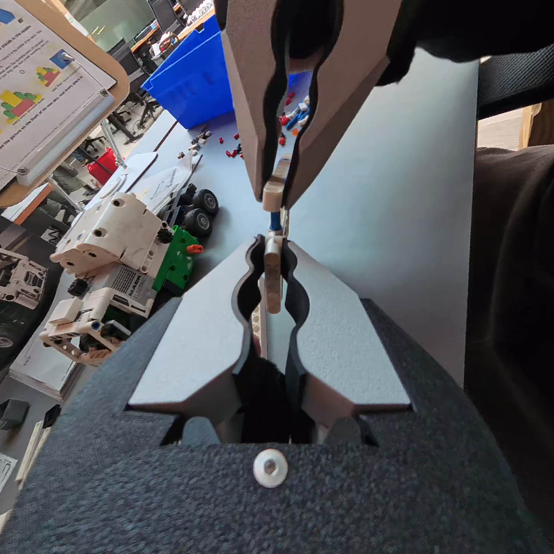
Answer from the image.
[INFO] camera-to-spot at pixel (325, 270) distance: 11 centimeters
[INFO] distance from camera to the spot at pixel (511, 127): 105 centimeters
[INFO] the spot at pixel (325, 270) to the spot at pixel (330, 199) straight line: 15 centimeters
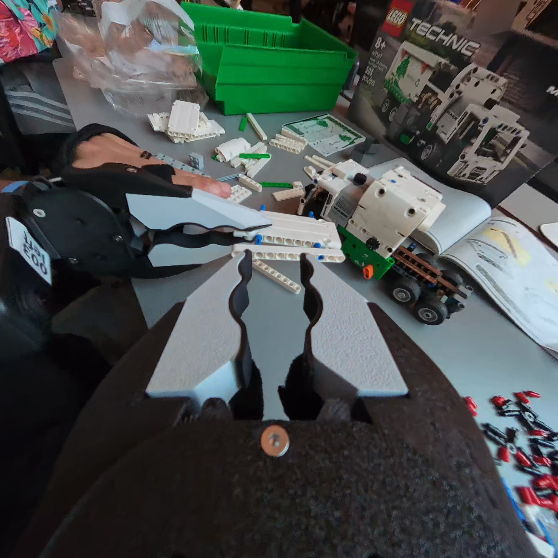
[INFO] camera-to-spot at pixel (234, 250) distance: 18 centimeters
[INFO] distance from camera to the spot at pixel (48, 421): 17 centimeters
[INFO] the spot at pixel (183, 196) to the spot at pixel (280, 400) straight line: 17 centimeters
